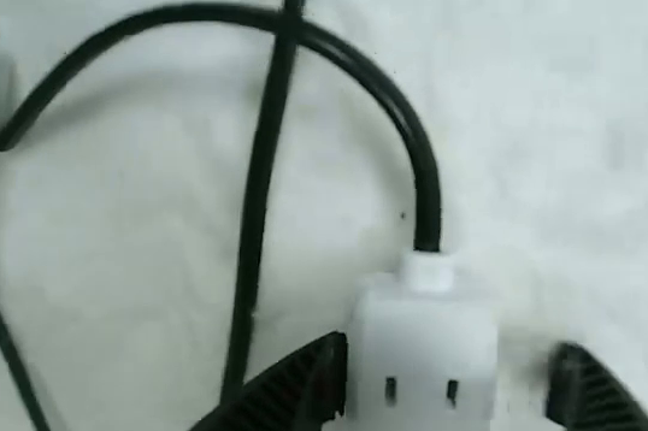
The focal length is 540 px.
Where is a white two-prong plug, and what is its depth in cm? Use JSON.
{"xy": [424, 330], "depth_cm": 11.5}
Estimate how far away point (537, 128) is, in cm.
10.6
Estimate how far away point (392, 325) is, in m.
0.12
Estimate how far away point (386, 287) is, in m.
0.12
